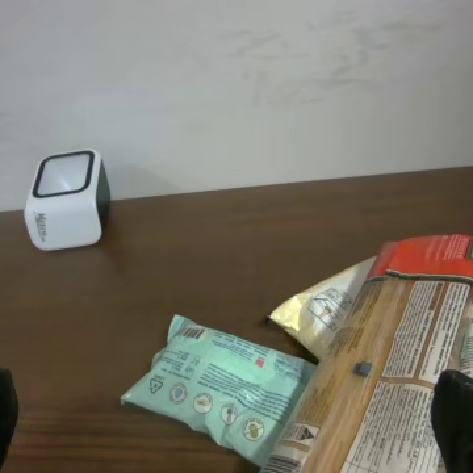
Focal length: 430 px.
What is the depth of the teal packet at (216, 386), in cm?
28.1
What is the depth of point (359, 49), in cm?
52.7
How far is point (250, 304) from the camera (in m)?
0.395
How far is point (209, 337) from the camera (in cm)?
30.4
